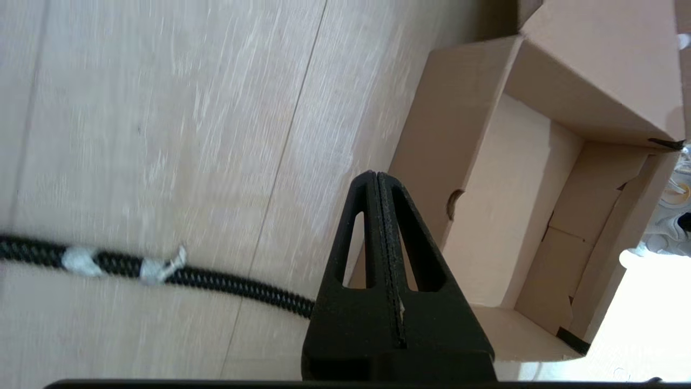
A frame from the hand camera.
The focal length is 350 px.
What's the range from the camera to the box at <507, 205>?
20.0 inches
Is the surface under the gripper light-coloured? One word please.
Yes
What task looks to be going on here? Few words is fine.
Possibly handling the black cable or packing a box
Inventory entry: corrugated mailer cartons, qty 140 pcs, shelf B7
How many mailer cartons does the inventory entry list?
The entry lists 140 pcs of corrugated mailer cartons.
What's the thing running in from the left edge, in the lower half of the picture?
It's a black ribbed or coiled cable with bits of white material wrapped around it.
